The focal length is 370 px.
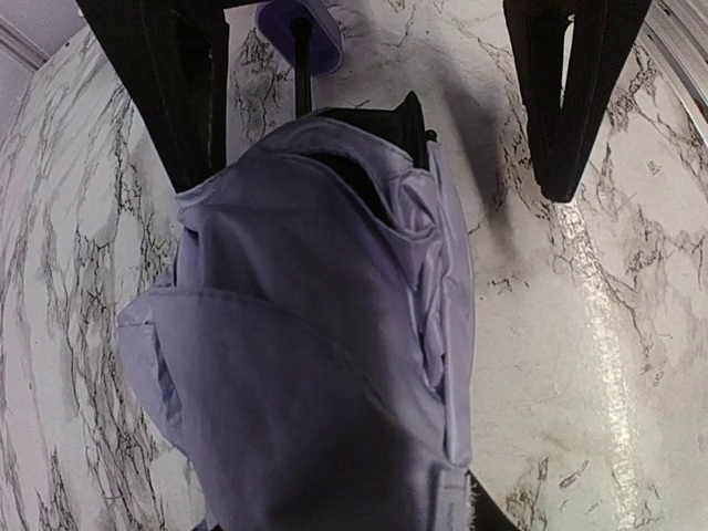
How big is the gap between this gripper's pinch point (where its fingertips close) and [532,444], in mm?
57

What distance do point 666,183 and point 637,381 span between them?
3.09 inches

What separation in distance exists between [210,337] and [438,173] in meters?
0.07

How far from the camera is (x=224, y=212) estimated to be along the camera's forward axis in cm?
6.4

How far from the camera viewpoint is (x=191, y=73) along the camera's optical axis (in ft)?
0.30

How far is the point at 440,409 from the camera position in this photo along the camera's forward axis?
67 millimetres

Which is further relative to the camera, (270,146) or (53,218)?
(53,218)

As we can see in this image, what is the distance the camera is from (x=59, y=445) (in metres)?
0.17

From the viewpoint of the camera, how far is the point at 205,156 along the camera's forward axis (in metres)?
0.09

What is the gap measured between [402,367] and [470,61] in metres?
0.15

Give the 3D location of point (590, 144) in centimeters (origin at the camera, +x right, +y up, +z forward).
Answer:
(5.9, 3.3, 8.0)

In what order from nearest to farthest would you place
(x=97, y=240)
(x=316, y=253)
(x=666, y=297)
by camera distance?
(x=316, y=253)
(x=666, y=297)
(x=97, y=240)

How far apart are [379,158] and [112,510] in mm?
220

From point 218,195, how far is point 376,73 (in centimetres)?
12.7

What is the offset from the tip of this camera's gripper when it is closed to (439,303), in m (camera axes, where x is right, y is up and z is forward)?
(0.015, 0.047, -0.017)

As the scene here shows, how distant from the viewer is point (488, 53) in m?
0.15

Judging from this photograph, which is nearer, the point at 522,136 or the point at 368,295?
the point at 368,295

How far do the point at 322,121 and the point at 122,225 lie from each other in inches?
6.80

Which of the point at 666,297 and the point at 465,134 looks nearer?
the point at 666,297

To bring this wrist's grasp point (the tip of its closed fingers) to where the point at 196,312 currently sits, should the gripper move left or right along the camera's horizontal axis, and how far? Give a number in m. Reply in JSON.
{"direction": "left", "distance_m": 0.027}

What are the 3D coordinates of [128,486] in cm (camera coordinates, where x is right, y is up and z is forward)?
(-12.0, -11.0, 14.5)

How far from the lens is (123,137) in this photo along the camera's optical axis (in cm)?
21.8

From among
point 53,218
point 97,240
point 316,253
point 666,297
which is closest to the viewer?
point 316,253

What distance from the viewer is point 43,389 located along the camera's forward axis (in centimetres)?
18.4

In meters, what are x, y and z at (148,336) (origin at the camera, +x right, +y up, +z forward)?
(-0.058, -0.017, 0.089)

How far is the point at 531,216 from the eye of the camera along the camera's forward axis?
0.412 ft

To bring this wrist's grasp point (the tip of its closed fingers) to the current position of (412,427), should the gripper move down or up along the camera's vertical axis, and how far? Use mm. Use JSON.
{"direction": "up", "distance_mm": 29}
